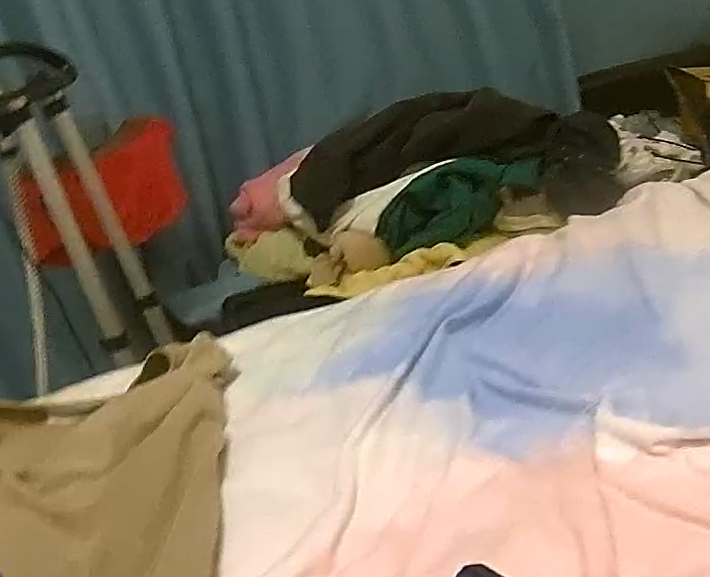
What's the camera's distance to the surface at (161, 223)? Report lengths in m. 1.310
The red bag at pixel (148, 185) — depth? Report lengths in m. 1.277
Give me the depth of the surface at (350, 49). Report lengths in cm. 161.2
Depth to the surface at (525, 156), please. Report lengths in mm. 1301
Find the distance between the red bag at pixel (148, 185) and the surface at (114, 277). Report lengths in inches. 7.0
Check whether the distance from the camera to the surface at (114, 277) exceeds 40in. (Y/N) Y
